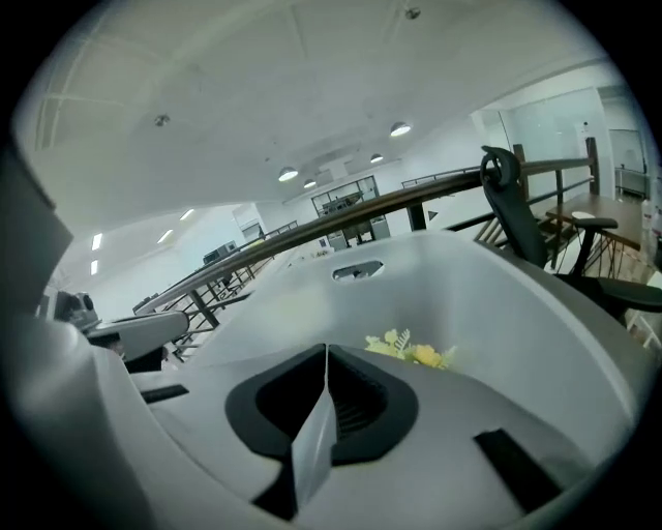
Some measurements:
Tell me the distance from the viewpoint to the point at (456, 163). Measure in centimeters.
Its depth is about 299.5 centimeters.
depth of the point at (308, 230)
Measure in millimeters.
Maybe 610 millimeters.
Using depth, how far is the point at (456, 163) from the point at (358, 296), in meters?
Around 5.061 meters, point to point.
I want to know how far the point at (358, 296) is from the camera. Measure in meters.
The point at (358, 296) sits about 0.233 meters away.
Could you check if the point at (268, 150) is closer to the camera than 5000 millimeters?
Yep.
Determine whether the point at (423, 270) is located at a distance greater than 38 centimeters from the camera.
Nope.
